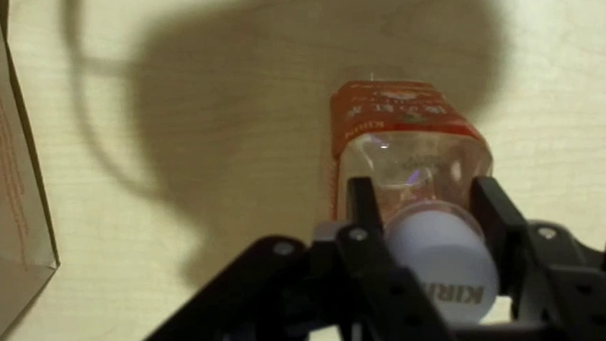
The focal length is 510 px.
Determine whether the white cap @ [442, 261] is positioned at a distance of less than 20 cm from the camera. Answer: yes
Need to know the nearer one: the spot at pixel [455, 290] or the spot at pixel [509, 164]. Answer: the spot at pixel [455, 290]
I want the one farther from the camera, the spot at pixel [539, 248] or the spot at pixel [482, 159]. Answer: the spot at pixel [482, 159]
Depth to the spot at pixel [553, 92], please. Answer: 32.8 cm
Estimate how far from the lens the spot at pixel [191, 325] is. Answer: 9.6 cm
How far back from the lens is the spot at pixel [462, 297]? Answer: 14.1 cm
